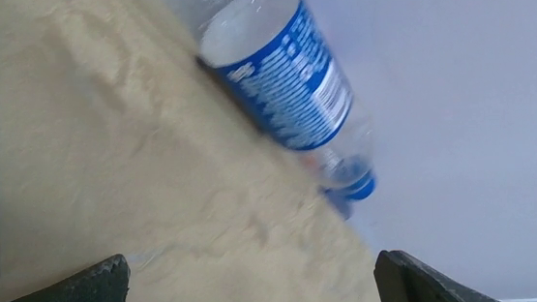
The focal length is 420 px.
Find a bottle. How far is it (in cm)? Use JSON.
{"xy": [242, 10], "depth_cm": 20.1}
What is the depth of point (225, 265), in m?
0.201
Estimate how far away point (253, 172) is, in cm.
23.5
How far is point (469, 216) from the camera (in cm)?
40.0
